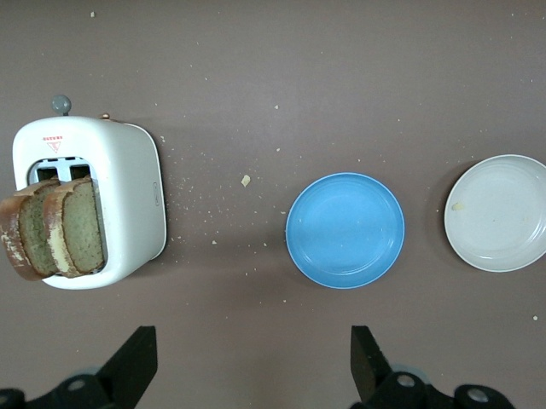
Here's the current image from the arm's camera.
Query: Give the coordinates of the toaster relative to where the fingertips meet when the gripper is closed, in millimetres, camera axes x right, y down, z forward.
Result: -243, -135, 238
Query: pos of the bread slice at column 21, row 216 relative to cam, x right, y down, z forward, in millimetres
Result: -270, 9, 348
